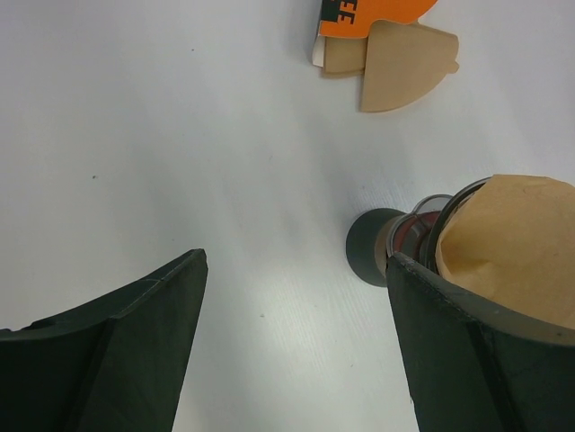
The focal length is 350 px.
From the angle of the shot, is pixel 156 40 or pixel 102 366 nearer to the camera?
pixel 102 366

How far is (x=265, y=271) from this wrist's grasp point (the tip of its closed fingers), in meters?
0.251

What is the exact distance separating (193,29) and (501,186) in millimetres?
365

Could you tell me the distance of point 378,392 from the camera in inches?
15.86

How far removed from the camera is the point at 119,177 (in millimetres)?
383

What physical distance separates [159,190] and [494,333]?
0.372 m

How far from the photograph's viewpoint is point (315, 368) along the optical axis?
1.300 ft

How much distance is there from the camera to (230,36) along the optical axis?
402 mm

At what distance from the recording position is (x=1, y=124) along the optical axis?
0.372 meters

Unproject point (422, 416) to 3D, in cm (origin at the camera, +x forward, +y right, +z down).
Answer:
(10.6, 4.0, 6.1)

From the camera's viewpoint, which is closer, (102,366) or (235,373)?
(102,366)

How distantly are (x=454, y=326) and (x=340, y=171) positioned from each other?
33.5cm

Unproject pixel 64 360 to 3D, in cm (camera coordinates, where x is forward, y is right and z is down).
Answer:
(6.0, -4.0, 2.5)

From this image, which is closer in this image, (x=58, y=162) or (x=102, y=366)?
(x=102, y=366)

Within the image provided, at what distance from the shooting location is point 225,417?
38.3cm

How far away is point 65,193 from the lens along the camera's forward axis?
14.79 inches

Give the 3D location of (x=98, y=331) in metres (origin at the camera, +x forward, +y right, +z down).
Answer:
(0.071, -0.040, 0.023)

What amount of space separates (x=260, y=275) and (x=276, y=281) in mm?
19

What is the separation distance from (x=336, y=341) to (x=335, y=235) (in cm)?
12.1

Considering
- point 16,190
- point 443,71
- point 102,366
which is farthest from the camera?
point 443,71

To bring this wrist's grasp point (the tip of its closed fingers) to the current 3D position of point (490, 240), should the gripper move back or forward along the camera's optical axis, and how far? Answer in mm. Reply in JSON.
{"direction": "forward", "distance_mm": 96}

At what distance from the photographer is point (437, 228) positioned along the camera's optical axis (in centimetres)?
19.9

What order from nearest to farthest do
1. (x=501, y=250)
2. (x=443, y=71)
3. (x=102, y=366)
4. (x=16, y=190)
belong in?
1. (x=102, y=366)
2. (x=501, y=250)
3. (x=16, y=190)
4. (x=443, y=71)

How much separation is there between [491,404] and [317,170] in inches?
13.78

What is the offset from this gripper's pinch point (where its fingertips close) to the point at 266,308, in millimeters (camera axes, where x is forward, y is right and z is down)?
(244, -30, 83)

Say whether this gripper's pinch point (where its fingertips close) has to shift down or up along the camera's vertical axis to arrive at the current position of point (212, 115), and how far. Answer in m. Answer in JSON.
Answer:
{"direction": "up", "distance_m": 0.133}

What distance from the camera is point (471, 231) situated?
244 mm
